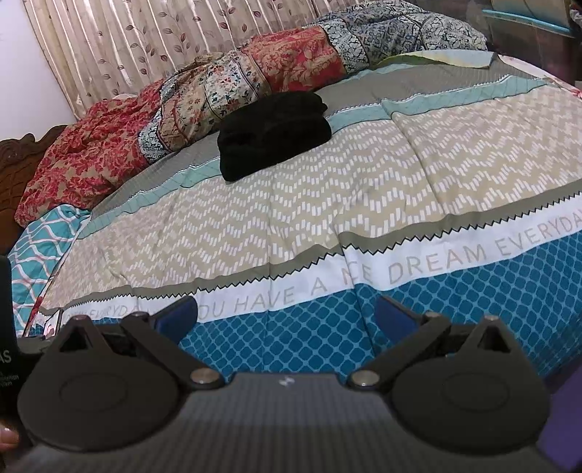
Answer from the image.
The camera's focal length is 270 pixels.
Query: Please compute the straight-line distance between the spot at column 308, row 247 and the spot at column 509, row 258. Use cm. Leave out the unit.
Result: 19.4
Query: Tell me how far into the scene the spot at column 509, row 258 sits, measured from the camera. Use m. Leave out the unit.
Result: 0.168
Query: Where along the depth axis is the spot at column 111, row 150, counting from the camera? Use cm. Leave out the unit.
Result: 75.3
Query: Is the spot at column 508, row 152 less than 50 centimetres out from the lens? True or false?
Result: True
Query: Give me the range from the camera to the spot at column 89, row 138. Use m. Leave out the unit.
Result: 0.880
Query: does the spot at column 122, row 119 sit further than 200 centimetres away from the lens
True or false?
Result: False
